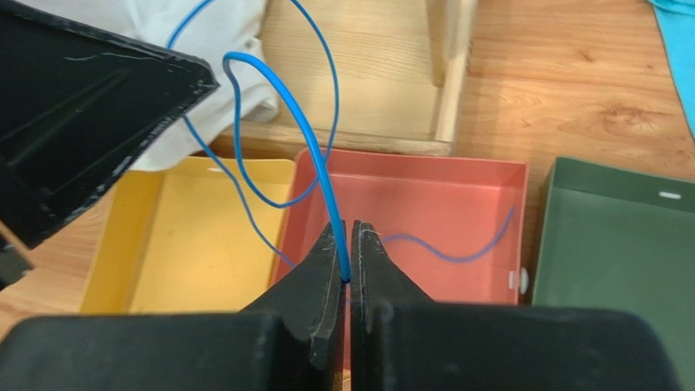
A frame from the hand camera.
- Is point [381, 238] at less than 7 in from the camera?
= no
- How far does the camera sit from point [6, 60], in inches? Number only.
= 4.6
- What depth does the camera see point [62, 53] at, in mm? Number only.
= 127
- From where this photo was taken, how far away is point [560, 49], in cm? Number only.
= 45.0
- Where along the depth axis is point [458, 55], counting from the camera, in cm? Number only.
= 41.3
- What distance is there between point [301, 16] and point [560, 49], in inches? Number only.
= 11.2
